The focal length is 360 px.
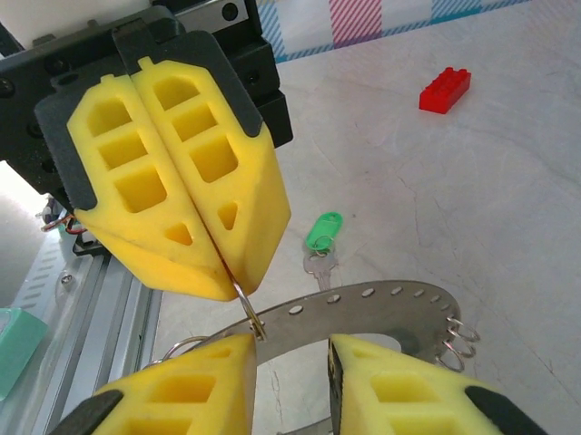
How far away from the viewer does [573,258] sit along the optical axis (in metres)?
0.25

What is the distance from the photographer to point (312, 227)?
31.4cm

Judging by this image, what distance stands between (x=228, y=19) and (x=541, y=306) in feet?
0.82

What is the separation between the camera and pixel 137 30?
10.5 centimetres

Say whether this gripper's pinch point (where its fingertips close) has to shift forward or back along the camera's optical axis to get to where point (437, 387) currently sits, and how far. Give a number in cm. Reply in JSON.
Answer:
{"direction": "back", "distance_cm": 2.8}

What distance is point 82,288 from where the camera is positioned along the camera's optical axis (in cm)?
32.4

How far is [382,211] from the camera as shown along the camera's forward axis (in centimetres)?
31.6

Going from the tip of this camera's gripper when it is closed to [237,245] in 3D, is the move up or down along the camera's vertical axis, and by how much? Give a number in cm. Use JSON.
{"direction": "up", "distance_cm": 2.9}

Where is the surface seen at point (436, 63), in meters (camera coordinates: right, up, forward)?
(0.203, 0.210, 0.480)

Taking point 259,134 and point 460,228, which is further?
point 460,228

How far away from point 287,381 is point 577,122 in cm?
36.3

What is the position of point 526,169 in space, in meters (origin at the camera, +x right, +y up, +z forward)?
(0.214, 0.044, 0.315)

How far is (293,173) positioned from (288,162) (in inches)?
0.83

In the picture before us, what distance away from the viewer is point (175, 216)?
0.266 feet

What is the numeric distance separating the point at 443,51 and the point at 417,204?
312 millimetres

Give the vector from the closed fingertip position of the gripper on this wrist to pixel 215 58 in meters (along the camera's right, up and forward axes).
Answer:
(-0.021, 0.080, 0.007)

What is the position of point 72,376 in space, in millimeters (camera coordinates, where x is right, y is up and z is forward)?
(-161, -119, 266)

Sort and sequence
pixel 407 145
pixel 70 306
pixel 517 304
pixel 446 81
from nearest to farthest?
1. pixel 517 304
2. pixel 70 306
3. pixel 407 145
4. pixel 446 81

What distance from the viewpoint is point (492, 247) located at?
0.27 metres

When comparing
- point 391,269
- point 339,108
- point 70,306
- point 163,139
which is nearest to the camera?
point 163,139

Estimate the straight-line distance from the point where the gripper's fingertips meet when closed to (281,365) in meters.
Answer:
0.16

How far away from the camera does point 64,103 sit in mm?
95

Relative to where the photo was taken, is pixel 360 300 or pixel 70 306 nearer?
pixel 360 300

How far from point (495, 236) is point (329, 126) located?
22.7 centimetres

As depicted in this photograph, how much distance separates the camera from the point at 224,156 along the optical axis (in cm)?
9.1

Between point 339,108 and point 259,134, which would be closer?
point 259,134

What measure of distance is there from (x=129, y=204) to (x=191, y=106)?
1.16 inches
